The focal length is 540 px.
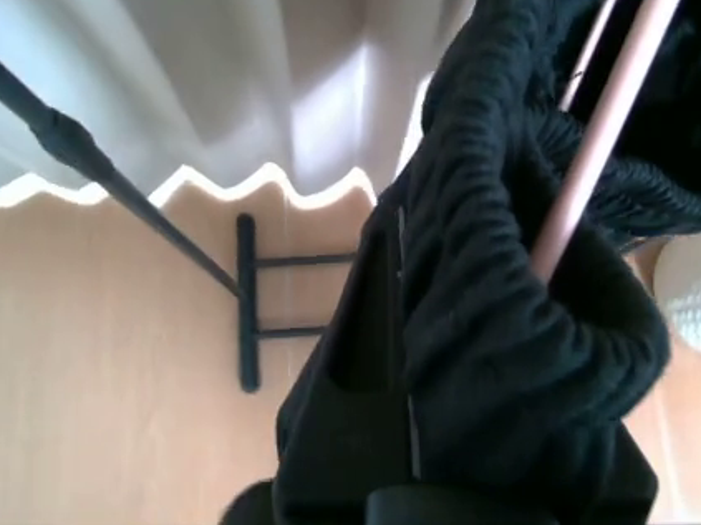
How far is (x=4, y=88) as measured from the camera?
0.380 meters

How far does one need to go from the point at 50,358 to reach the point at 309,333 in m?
0.607

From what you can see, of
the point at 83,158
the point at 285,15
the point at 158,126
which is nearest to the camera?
the point at 83,158

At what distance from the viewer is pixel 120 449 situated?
49.11 inches

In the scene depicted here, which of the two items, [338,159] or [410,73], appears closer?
[410,73]

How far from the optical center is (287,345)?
51.87 inches

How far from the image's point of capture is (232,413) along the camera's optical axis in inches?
50.03

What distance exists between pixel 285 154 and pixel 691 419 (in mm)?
1163

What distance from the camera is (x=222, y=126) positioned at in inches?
43.46

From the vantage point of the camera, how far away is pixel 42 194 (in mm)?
1441

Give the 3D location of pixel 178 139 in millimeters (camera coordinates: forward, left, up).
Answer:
(1157, 361, 259)

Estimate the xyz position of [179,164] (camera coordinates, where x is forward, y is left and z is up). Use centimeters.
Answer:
(127.7, 39.4, 22.8)

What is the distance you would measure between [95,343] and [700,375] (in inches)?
58.39

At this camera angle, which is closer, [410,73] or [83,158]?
[83,158]

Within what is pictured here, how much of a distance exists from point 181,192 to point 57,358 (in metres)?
0.490

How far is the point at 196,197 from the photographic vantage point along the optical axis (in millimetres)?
1420

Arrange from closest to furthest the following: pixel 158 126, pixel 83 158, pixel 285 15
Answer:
pixel 83 158
pixel 285 15
pixel 158 126

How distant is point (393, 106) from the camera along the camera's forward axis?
1.005 m

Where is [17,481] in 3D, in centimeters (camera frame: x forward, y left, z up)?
(122.8, 72.3, -47.7)

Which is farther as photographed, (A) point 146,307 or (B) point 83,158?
(A) point 146,307

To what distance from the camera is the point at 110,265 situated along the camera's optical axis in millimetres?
1383

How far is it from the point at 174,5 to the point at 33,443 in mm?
1015

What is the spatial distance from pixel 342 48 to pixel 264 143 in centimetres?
38.3
